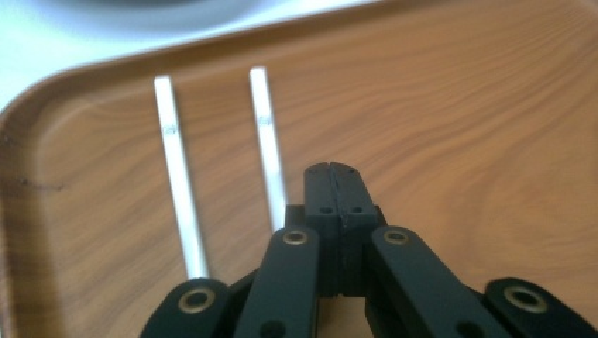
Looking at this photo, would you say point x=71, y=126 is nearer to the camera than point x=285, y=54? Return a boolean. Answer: True
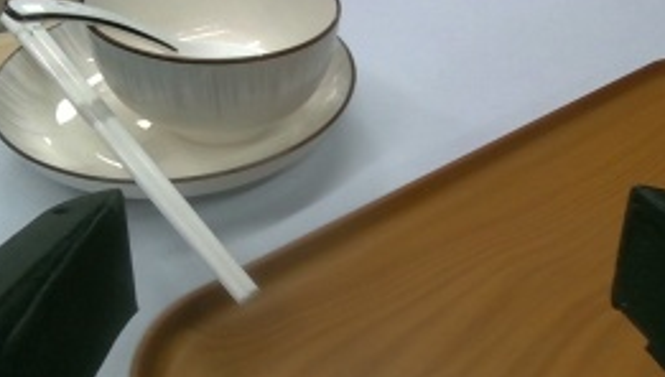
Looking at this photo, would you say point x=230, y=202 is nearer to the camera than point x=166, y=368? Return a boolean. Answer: False
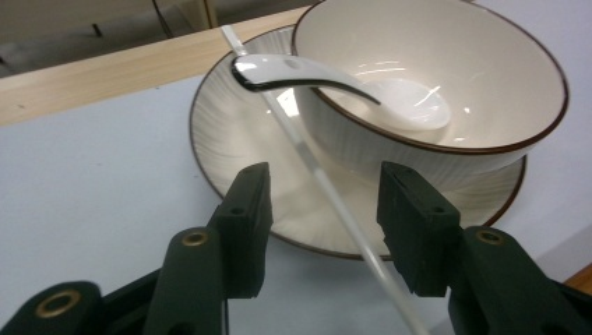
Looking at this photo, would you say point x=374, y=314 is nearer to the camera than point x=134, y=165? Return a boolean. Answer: True
